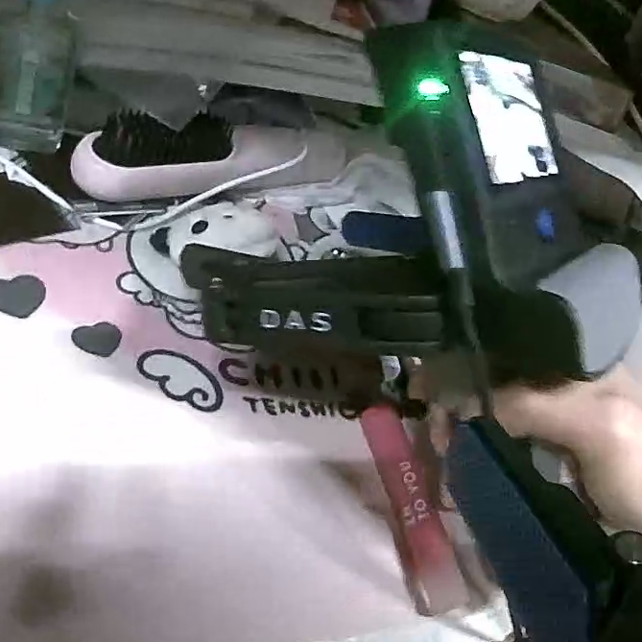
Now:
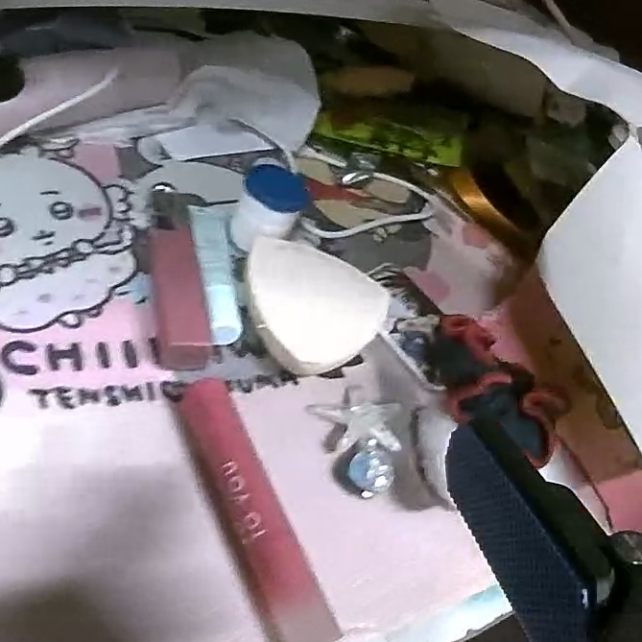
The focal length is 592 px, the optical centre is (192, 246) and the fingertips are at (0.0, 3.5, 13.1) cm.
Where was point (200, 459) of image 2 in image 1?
[375, 462]
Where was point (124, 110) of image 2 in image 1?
[301, 182]
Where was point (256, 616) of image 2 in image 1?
[406, 584]
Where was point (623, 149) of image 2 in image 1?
out of view
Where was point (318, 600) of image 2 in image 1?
[459, 574]
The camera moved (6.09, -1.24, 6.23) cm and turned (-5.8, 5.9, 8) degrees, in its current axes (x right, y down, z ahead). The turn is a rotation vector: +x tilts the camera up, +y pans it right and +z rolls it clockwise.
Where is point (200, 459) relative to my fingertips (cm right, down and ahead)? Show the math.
In image 1: (375, 462)
Lens distortion: too large to triangulate
Depth by eye ~ 20.0 cm
Right of the camera ~ 0.3 cm
Down from the camera ~ 7.5 cm
From the fingertips = (right, down, depth) - fingertips = (0.3, 7.5, 20.0) - (0.0, 3.5, 13.1) = (0.3, 4.0, 6.9) cm
Between the fingers? no
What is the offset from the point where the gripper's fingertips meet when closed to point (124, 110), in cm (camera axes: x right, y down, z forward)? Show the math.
In image 1: (301, 182)
Lens distortion: small
Corrected for the turn = (301, 182) rotated by (5.8, -5.9, -8) degrees = (226, 111)
Disparity in x = 226 - 124 = 102 px
Pixels from centre = 226 - 192 = 34 px
Depth = (focal length * move right - pixels from centre * move ahead) / disparity = (592 * 6.09 - 34 * 6.23) / 102 = (3605.28 - 211.82) / 102 = 3393.46 / 102 = 33.3 cm
Right of the camera ~ -3.9 cm
Down from the camera ~ -7.8 cm
From the fingertips = (right, down, depth) - fingertips = (-3.9, -7.8, 33.3) - (0.0, 3.5, 13.1) = (-3.9, -11.3, 20.2) cm
Between the fingers? no
